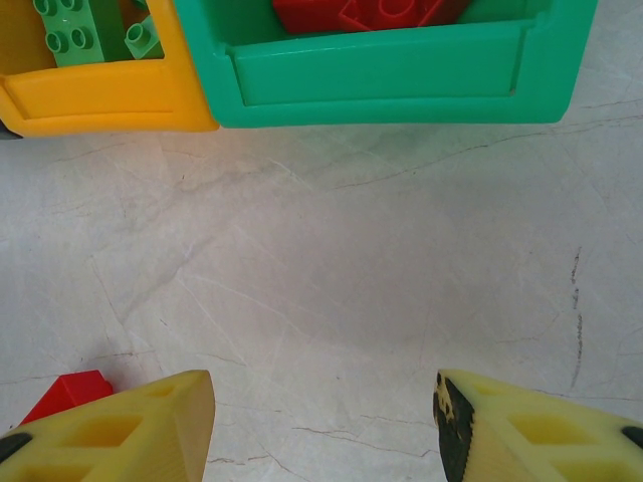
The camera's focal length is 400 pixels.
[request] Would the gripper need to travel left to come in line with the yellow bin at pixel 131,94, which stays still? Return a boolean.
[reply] True
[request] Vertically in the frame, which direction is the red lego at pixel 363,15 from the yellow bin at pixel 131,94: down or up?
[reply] Up.
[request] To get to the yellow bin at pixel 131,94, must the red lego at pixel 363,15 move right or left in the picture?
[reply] Left.
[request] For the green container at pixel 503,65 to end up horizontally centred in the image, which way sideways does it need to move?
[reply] Left.
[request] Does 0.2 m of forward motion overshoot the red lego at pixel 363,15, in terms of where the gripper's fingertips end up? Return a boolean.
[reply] True
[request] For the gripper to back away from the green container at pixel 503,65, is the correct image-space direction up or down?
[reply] Down.
